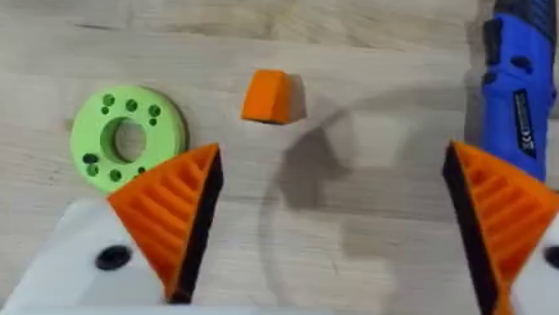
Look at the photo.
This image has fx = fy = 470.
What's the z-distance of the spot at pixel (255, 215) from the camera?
0.396 m
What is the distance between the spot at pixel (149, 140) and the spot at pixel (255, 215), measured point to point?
0.105 m
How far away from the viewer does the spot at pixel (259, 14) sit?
0.389 m
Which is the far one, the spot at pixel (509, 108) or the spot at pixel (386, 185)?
the spot at pixel (386, 185)
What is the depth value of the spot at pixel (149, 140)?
0.385 m
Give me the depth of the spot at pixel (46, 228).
0.423 m
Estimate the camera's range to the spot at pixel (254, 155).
0.394 m
